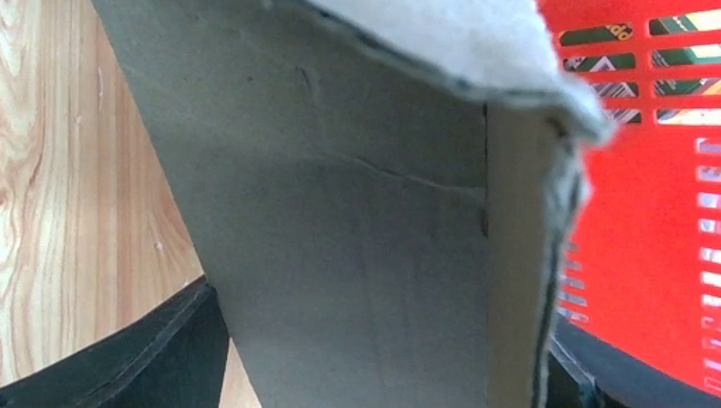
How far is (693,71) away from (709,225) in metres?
0.08

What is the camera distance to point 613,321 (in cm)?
39.6

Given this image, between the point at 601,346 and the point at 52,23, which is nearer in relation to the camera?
the point at 601,346

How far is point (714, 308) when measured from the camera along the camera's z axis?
32.9 centimetres

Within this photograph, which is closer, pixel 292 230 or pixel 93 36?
pixel 292 230

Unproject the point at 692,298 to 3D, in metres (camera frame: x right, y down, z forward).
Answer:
(0.186, 0.053, 0.339)

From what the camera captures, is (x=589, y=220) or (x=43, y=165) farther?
(x=589, y=220)

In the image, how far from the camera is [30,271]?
0.27 meters

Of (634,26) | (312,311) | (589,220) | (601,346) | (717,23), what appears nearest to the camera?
(601,346)

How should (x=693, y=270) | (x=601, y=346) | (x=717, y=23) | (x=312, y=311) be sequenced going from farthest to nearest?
1. (x=693, y=270)
2. (x=717, y=23)
3. (x=312, y=311)
4. (x=601, y=346)

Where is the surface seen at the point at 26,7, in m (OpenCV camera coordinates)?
(-0.141, -0.083, 0.254)

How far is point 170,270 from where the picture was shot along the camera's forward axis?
31.5 cm

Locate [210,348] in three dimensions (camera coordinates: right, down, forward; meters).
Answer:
(-0.032, 0.031, 0.128)

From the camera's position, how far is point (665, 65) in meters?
0.29

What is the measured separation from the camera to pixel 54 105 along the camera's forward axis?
0.27 meters

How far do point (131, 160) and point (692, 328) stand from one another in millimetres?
321

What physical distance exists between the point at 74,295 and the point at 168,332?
0.676 ft

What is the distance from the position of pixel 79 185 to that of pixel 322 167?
216mm

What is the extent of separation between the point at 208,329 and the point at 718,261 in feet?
0.94

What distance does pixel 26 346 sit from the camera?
0.27 metres

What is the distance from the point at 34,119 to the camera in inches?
10.28

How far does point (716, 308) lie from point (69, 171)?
339 millimetres

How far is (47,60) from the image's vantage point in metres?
0.26
